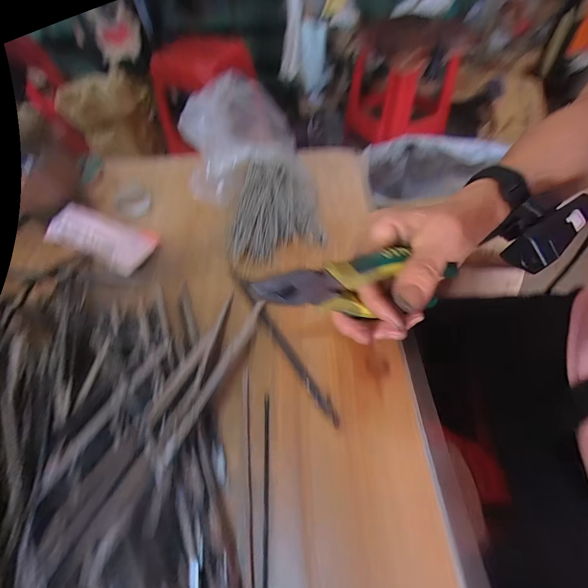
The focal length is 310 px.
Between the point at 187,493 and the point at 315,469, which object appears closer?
the point at 187,493

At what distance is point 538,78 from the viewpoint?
1.63 metres

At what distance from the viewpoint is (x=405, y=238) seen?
203 mm

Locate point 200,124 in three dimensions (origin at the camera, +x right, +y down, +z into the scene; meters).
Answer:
(-0.114, -0.207, 0.374)

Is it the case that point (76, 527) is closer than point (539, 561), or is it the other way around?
point (76, 527)

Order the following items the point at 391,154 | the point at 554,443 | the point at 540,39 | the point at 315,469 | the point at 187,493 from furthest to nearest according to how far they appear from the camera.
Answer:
the point at 540,39 → the point at 391,154 → the point at 554,443 → the point at 315,469 → the point at 187,493

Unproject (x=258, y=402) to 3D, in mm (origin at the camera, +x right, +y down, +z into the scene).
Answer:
(-28, 87, 245)

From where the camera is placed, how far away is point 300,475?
219mm

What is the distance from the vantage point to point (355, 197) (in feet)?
1.22

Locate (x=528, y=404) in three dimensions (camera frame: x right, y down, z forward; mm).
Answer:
(270, 127, 353)

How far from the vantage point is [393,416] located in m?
0.23

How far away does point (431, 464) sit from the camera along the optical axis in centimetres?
21.3

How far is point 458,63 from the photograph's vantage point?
1490 millimetres

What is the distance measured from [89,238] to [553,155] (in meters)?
0.45

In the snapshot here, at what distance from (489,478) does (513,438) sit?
5.3cm

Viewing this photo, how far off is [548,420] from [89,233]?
21.46 inches

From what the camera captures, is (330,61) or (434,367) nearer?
(434,367)

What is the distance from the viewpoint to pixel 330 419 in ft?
0.77

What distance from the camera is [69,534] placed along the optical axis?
0.506ft

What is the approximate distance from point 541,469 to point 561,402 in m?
0.08

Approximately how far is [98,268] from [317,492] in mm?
302

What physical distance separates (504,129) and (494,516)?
158.0 centimetres

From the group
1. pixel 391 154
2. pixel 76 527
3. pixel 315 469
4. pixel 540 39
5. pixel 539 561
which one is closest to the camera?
pixel 76 527
